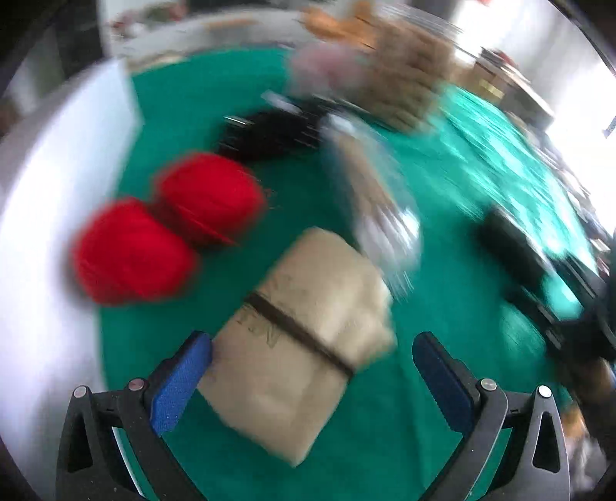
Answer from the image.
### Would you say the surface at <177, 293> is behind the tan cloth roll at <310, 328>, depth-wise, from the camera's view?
yes

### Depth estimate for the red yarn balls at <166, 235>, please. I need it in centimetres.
It's 10.1 centimetres away.

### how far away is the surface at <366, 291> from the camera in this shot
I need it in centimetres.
Close to 11.2 centimetres.

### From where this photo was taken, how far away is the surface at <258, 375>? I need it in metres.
It's roughly 0.090 metres from the lens.

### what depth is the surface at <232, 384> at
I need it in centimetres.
Maybe 8.9 centimetres.

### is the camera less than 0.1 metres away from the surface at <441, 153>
no

